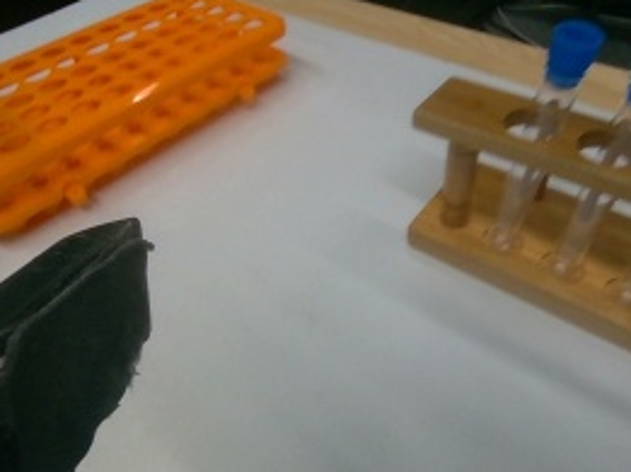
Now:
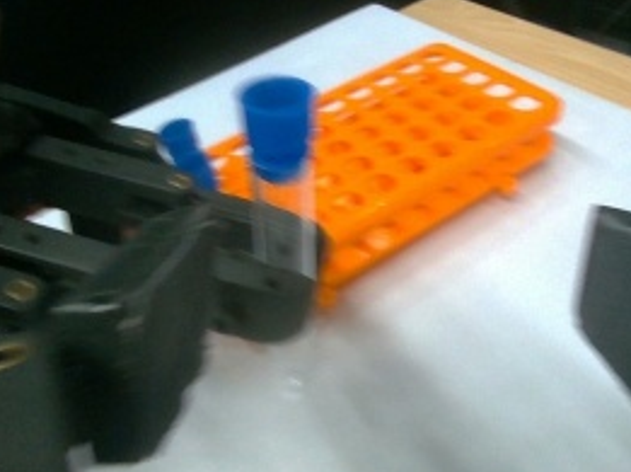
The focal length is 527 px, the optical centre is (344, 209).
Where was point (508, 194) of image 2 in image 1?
[251, 104]
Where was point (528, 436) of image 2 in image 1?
[249, 265]
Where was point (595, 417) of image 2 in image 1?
[303, 242]
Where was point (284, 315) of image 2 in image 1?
moved
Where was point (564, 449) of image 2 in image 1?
[277, 267]
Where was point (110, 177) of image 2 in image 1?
out of view
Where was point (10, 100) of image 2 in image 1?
moved
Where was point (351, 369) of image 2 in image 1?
hidden
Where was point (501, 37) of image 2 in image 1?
out of view
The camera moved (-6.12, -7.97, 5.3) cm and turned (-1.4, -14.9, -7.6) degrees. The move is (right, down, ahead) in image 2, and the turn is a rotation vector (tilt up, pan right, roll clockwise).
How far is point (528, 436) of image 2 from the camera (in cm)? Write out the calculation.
In image 1: (249, 265)
Lens distortion: small
Without the rotation = (249, 265) rotated by (1.4, 14.9, 7.6) degrees = (381, 247)
Shift in y = 247 − 436 = -189 px
Pixels from centre = 247 − 209 = 38 px
Depth = (focal length × move down − pixels from centre × move ahead) / shift = (527 × (-7.97) − 38 × 5.3) / (-189) = (-4200.19 − 201.4) / (-189) = -4401.59 / (-189) = 23.3 cm
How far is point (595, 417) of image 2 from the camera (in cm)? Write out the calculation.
In image 1: (303, 242)
Lens distortion: small
Without the rotation = (303, 242) rotated by (1.4, 14.9, 7.6) degrees = (438, 233)
Shift in y = 233 − 417 = -184 px
Pixels from centre = 233 − 209 = 24 px
Depth = (focal length × move down − pixels from centre × move ahead) / shift = (527 × (-7.97) − 24 × 5.3) / (-184) = (-4200.19 − 127.2) / (-184) = -4327.39 / (-184) = 23.5 cm
